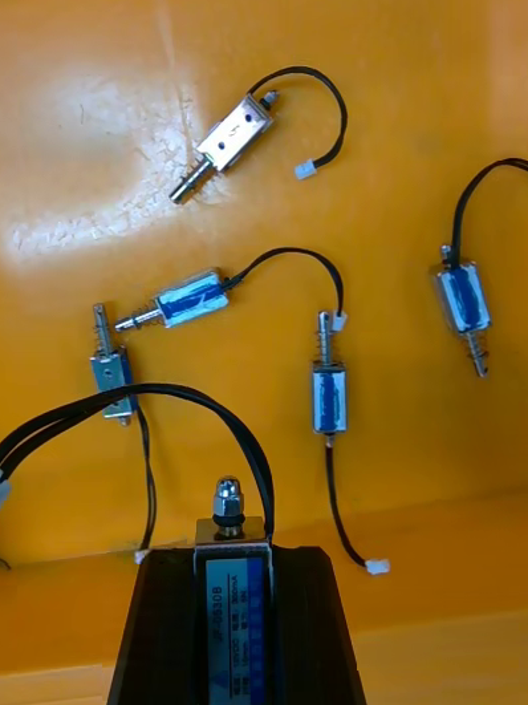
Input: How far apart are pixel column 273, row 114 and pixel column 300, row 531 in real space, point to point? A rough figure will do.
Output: Just about 20 centimeters.
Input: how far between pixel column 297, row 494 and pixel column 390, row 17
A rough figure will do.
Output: Straight line: 21 centimeters.
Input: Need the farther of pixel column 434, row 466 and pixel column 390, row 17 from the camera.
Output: The farther one is pixel column 434, row 466.
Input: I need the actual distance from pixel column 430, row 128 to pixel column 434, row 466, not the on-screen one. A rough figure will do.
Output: That's roughly 15 centimeters.
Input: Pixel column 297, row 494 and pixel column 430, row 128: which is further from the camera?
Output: Pixel column 297, row 494 is the farther one.
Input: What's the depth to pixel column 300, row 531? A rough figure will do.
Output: Somewhere near 27 centimeters.
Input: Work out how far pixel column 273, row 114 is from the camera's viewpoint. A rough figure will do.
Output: It's 21 centimeters away.
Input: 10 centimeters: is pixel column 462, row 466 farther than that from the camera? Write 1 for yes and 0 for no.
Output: 1
